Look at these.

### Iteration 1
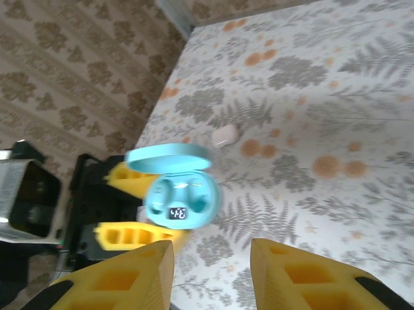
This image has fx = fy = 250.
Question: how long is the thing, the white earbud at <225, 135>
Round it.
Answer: 6 centimeters

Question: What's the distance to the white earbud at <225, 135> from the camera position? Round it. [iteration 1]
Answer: 52 centimeters


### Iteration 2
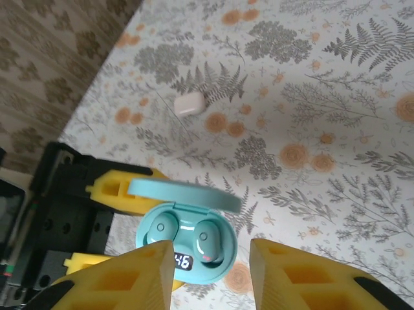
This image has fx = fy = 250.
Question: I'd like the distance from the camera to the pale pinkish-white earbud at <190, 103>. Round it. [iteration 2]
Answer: 46 centimeters

